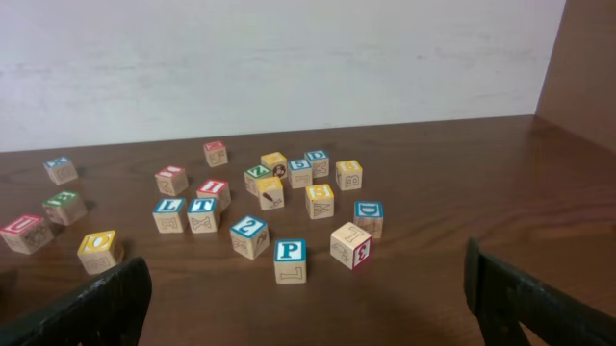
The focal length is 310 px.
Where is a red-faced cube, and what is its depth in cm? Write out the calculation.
Position in the image: (26, 234)
Edge pixels: (18, 219), (37, 250)
Span in pixels = √((37 - 18)² + (250 - 219)²) = 36 px
True span ≈ 4.1 cm
Depth = focal length × true span / span in pixels = 310 × 4.1 / 36 = 35.3 cm
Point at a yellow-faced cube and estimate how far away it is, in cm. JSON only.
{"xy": [101, 250], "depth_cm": 31.0}
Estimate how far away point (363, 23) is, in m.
0.54
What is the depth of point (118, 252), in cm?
33.2
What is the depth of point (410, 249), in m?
0.34
